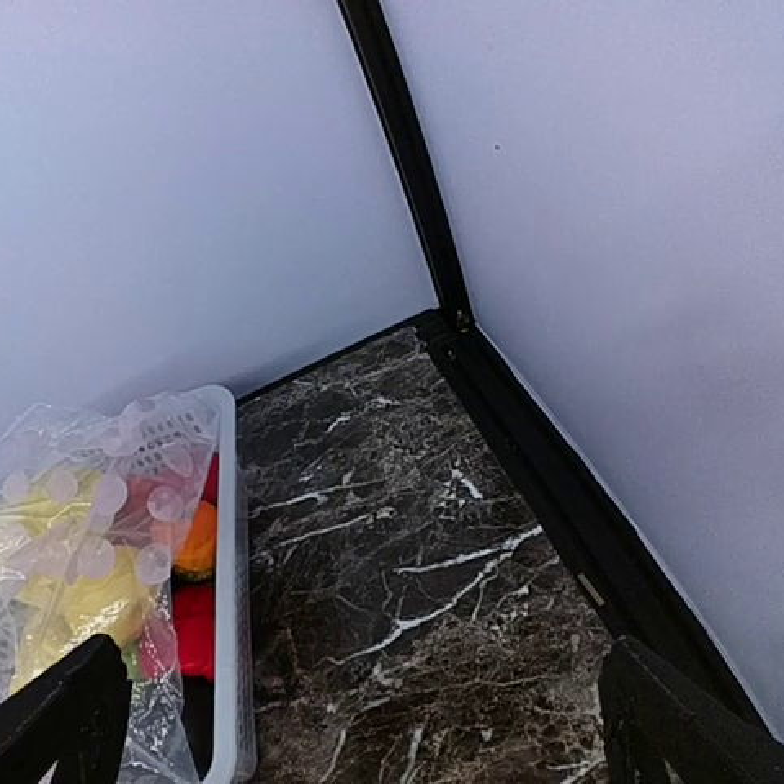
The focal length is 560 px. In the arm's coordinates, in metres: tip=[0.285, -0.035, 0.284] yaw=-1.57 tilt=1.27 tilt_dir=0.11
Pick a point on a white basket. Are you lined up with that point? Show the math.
White basket: pixel (234, 763)
Where the gripper would land if lowered vertically: below the image
Error right in the image: about -0.131 m
Error up in the image: about 0.010 m
Image right, in the arm's axes = (cos(yaw), sin(yaw)) = (cos(-1.57), sin(-1.57)) = (0.001, -1.000)
Image up, in the arm's axes = (-sin(yaw), cos(yaw)) = (1.000, 0.001)
Move = error right * image right + error up * image up = -0.131 * (0.001, -1.000) + 0.010 * (1.000, 0.001) = (0.010, 0.131) m
New position = tip + move = (0.285, -0.035) + (0.010, 0.131) = (0.295, 0.096) m
Distance to move = sqrt(0.010^2 + 0.131^2) = 0.131 m
Lined up (within 0.02 m)? 0.131 >= 0.02, so no
